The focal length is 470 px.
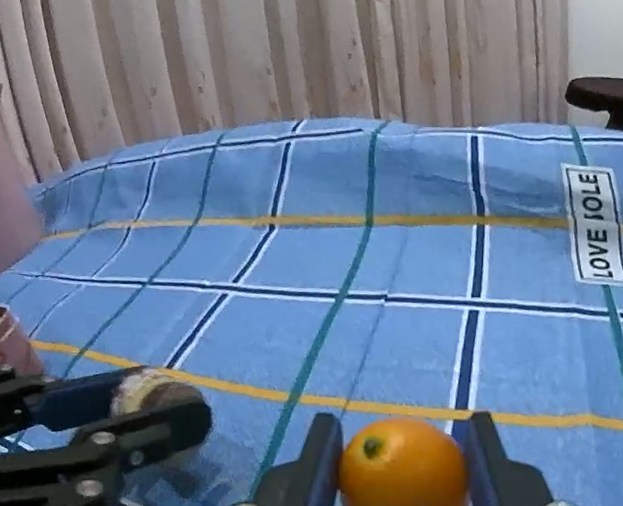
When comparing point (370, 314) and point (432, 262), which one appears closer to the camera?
point (370, 314)

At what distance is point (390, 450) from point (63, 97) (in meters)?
1.178

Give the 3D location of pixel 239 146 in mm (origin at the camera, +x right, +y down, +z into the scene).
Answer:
(-67, -96, 412)

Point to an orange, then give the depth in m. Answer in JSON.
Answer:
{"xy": [403, 482], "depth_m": 0.093}

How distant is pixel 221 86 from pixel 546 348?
124.9 cm

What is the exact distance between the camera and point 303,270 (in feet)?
0.997

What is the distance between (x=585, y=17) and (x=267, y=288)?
2.492 meters

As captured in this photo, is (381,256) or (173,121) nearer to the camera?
(381,256)

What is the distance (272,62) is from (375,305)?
119.9cm

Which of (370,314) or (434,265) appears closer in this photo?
(370,314)

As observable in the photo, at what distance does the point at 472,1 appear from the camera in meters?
1.666

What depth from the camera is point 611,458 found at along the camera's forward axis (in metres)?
0.136

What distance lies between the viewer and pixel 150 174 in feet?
1.479

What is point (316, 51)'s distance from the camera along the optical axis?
136.7 cm

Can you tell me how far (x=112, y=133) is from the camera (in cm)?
106.8

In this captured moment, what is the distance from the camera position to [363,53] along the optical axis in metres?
1.364

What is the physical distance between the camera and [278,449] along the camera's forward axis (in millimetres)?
184

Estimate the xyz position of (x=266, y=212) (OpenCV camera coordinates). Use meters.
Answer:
(-0.036, -0.032, 0.371)
